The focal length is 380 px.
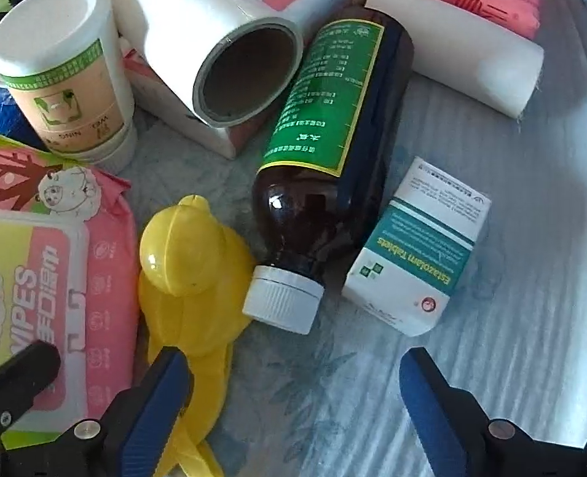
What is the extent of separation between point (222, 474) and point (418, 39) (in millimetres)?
263

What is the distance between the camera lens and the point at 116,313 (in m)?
0.169

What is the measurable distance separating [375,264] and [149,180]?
14.8cm

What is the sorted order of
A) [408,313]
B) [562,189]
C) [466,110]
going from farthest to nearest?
[466,110], [562,189], [408,313]

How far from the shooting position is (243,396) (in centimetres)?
18.1

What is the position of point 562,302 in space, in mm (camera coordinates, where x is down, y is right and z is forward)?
(35, 154, 175)

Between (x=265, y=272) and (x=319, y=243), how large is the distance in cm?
2.8

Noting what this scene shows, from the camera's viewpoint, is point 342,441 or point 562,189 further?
point 562,189

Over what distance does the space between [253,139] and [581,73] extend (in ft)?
0.871

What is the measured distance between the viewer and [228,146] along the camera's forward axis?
20.8 centimetres

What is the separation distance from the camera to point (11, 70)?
119 millimetres

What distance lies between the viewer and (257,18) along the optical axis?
0.140 metres

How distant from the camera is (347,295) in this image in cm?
18.0

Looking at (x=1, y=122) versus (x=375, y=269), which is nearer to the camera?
(x=375, y=269)

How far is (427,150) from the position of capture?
0.701ft

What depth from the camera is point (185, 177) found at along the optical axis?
0.223 metres

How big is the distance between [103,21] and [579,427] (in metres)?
0.322

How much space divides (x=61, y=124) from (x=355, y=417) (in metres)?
0.211

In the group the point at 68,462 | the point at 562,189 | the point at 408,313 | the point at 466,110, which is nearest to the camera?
the point at 68,462

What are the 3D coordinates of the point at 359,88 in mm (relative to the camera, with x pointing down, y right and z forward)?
(-77, 34, 183)

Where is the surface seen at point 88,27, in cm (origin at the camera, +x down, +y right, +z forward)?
(-9.3, -8.9, 12.9)

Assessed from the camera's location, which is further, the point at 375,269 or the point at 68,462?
the point at 375,269

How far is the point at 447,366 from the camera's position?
0.578ft
